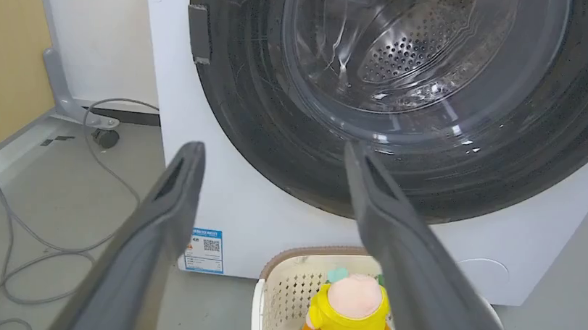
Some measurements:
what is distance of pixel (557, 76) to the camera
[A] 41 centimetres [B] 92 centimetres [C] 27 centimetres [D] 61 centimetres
[A]
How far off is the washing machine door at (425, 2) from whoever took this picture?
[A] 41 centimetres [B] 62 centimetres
[A]
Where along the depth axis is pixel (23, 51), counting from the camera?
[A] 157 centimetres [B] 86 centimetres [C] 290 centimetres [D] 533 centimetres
[B]
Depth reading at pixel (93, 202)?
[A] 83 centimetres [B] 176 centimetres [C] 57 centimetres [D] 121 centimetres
[A]
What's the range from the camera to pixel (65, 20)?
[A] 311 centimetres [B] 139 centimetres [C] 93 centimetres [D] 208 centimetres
[C]
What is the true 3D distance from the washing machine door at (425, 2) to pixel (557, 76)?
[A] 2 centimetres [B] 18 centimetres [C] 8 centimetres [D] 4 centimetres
[B]
